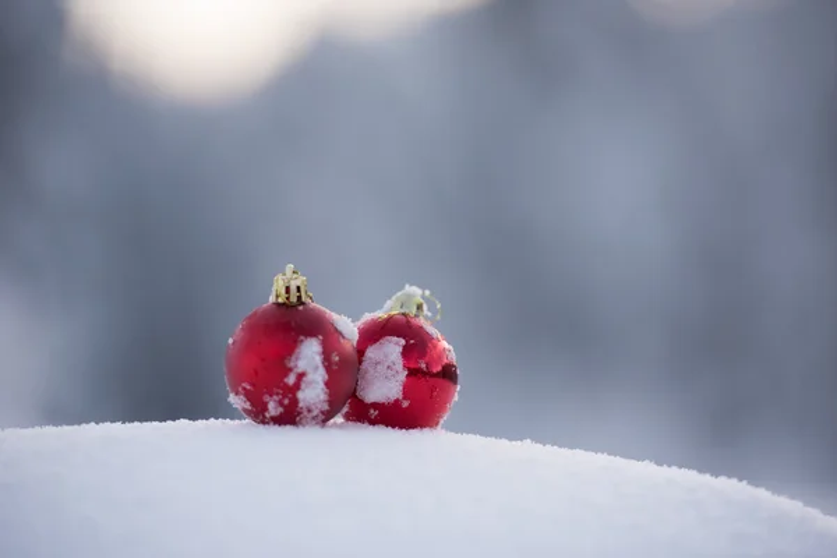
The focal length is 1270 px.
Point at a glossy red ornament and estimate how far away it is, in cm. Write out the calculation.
Position in the image: (292, 359)
Edges: (285, 424), (300, 275)
Size in pixels = sqrt((300 - 285)^2 + (424 - 275)^2) = 150 px
Physical size ≈ 6.6 cm
Depth = focal length * physical size / size in pixels = 1270 * 6.6 / 150 = 55.9 cm
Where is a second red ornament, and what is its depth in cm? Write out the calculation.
Position in the image: (403, 367)
Edges: (401, 427), (406, 286)
Size in pixels = sqrt((406 - 401)^2 + (427 - 286)^2) = 141 px
Physical size ≈ 6.5 cm
Depth = focal length * physical size / size in pixels = 1270 * 6.5 / 141 = 58.5 cm
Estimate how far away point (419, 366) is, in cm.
58.1
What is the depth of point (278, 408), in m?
0.559
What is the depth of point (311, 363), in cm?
55.4
